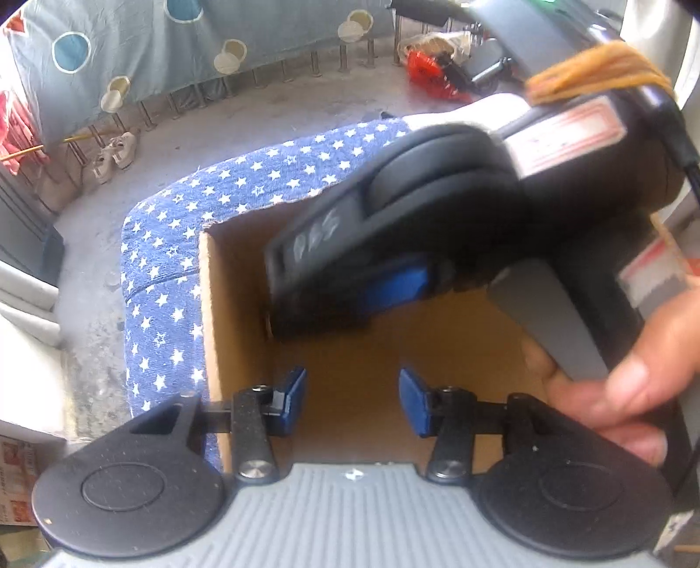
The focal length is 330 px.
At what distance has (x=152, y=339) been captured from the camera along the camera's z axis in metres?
0.252

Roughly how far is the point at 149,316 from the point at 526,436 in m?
0.305

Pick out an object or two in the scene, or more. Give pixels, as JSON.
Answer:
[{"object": "open cardboard box", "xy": [210, 331]}, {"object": "hanging sheet", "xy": [131, 53]}]

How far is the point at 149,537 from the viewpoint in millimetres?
35

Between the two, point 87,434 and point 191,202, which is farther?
point 87,434

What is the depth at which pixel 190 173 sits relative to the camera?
110.7 centimetres

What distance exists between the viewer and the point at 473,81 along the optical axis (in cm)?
84.8

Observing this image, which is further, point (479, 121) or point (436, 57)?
point (436, 57)

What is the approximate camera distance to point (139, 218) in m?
0.323

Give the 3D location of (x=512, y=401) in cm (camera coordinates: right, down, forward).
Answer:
(4.8, 3.1, 8.6)

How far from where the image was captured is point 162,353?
0.806ft

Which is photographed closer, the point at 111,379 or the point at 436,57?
the point at 111,379

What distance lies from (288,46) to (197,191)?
4.585 ft

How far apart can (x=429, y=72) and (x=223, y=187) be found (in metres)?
1.223

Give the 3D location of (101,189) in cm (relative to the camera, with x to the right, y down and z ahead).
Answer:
(-117.4, -50.1, 112.4)

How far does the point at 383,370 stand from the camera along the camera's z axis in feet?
0.768

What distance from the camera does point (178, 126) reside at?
1299mm

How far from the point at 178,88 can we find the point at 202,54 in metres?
0.212
